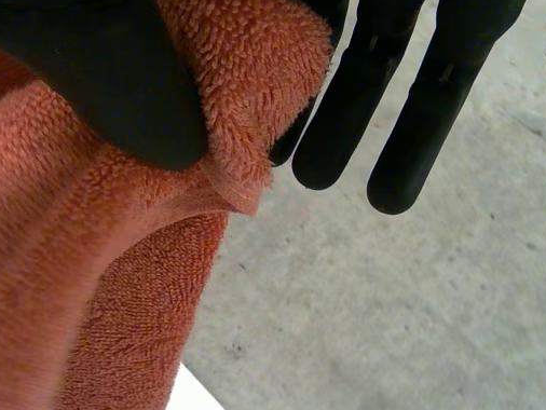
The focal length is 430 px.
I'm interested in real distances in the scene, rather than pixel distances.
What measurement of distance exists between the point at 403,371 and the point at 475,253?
181 mm

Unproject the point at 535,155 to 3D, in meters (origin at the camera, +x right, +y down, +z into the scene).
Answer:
(0.336, -0.063, 0.547)

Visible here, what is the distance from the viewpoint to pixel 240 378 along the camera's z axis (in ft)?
2.003

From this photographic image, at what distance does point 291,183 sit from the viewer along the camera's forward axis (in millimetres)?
616

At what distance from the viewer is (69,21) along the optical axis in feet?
0.206

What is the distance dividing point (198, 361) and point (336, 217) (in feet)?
0.964

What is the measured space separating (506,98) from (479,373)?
1.169 ft

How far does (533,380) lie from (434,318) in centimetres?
13.2

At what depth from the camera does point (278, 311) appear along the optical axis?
606 mm

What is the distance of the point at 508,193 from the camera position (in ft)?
1.806

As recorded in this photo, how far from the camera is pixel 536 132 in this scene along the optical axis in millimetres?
548

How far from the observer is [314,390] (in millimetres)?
585

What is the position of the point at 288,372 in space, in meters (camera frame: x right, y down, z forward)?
(0.022, 0.234, 0.595)

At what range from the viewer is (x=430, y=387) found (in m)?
0.553

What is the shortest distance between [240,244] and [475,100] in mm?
378

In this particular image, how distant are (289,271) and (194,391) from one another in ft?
0.697

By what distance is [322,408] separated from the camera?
0.581 meters

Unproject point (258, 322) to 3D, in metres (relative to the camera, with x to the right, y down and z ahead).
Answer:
(-0.021, 0.168, 0.611)
